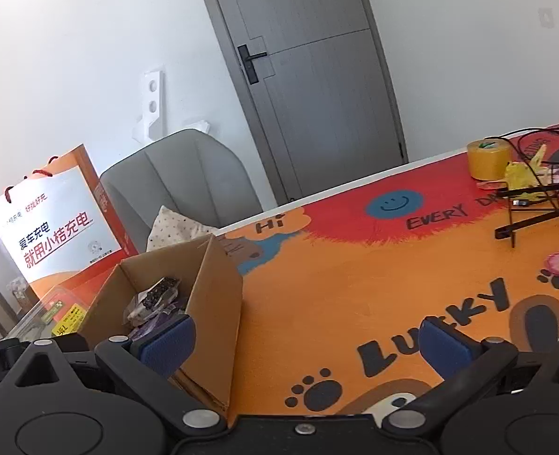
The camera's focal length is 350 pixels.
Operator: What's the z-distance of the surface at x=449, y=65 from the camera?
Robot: I'd say 115 cm.
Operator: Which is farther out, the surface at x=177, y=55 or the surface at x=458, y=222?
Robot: Probably the surface at x=177, y=55.
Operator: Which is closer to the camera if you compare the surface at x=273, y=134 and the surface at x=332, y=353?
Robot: The closer one is the surface at x=332, y=353.
